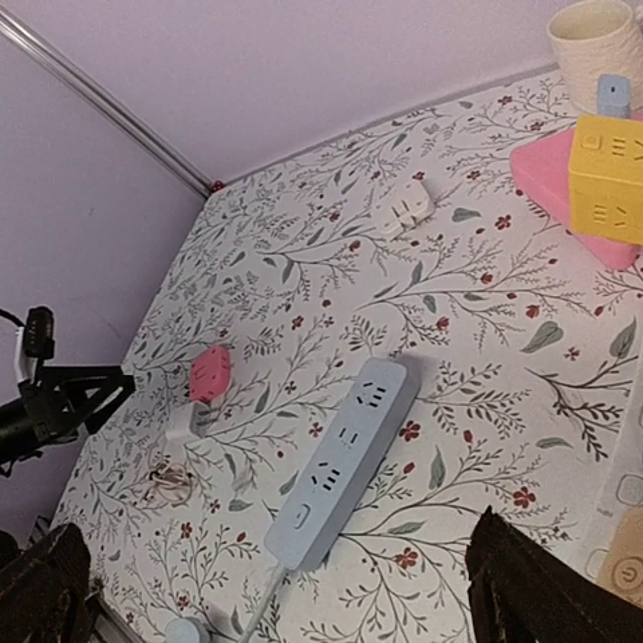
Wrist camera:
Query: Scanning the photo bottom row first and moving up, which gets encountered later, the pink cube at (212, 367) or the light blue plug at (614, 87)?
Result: The light blue plug
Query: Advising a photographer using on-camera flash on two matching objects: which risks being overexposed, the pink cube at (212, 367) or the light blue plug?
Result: The light blue plug
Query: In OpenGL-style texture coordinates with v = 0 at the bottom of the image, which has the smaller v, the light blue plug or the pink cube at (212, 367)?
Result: The pink cube
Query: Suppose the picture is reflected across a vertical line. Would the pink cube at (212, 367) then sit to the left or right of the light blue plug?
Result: Right
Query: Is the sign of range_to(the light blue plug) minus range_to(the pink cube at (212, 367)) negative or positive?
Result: Negative
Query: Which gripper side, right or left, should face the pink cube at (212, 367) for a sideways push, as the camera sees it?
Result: Left
